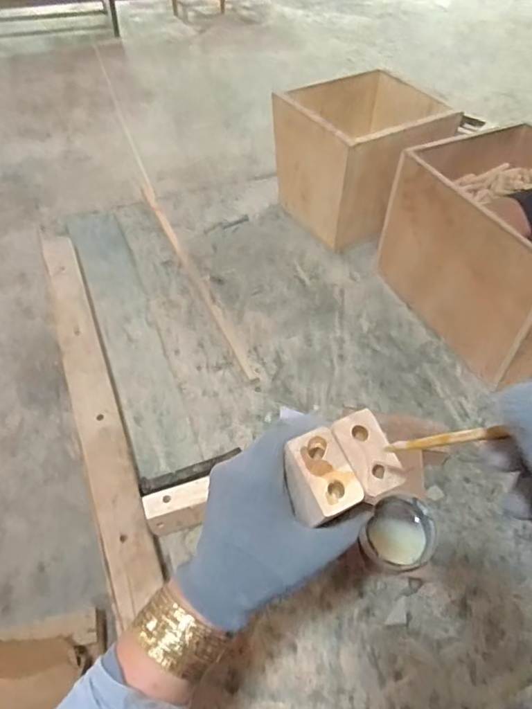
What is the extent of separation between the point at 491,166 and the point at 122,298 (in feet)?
2.245

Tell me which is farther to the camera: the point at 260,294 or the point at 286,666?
the point at 260,294

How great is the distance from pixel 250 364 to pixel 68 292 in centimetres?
33.2

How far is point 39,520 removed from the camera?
148.5cm

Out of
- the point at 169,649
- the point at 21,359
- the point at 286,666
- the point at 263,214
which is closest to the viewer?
the point at 169,649

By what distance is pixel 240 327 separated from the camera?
0.878 meters

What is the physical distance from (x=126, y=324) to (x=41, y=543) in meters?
0.902

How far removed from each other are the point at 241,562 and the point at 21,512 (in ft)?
4.679

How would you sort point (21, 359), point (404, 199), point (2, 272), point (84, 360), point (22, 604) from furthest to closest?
point (2, 272), point (21, 359), point (22, 604), point (404, 199), point (84, 360)

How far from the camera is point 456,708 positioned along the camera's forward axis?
0.538 m

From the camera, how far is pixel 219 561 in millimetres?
304

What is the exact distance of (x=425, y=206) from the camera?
2.652ft

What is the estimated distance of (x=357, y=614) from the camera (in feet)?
1.947

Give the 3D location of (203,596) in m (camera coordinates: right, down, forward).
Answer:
(-0.036, 0.141, 0.305)

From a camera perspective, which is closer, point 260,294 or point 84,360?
point 84,360

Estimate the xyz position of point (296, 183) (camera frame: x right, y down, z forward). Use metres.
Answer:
(0.059, -0.335, 1.022)

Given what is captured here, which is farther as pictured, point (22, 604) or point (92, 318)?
point (22, 604)

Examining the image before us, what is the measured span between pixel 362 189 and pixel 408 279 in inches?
7.15

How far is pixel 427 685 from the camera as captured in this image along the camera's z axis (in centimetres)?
54.8

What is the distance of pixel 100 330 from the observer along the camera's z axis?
33.43 inches

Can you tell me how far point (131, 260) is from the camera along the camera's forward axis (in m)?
0.987

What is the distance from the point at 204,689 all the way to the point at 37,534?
1091 millimetres

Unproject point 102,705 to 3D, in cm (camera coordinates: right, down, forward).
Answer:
(-9.1, 19.6, 29.2)
